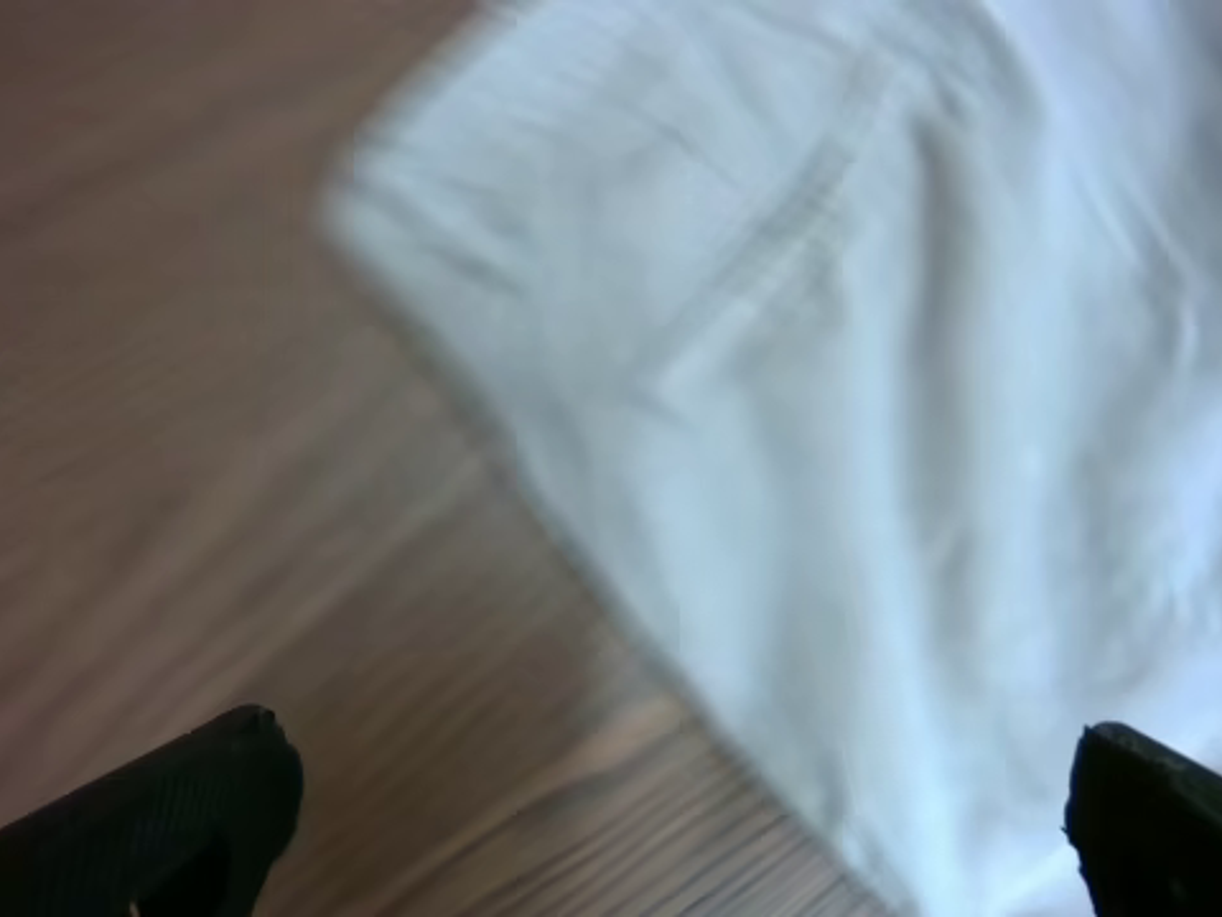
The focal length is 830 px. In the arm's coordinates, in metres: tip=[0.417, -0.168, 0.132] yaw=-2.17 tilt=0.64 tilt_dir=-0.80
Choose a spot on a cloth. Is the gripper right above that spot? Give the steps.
Cloth: at (953, 309)
Going straight down, the gripper lands at: (606, 663)
Offset right in the picture: about 0.108 m
Offset up in the picture: about 0.110 m
Picture right, in the arm's axes = (cos(yaw), sin(yaw)) = (cos(-2.17), sin(-2.17)) = (-0.564, -0.826)
Picture up, in the arm's axes = (-sin(yaw), cos(yaw)) = (0.826, -0.564)
Move = offset right * picture right + offset up * picture up = 0.108 * (-0.564, -0.826) + 0.110 * (0.826, -0.564) = (0.030, -0.151) m
Target = tip + move = (0.417, -0.168) + (0.030, -0.151) = (0.447, -0.319) m
Length of the move = sqrt(0.030^2 + (-0.151)^2) = 0.154 m
Lined up (within 0.02 m)? 0.154 >= 0.02, so no
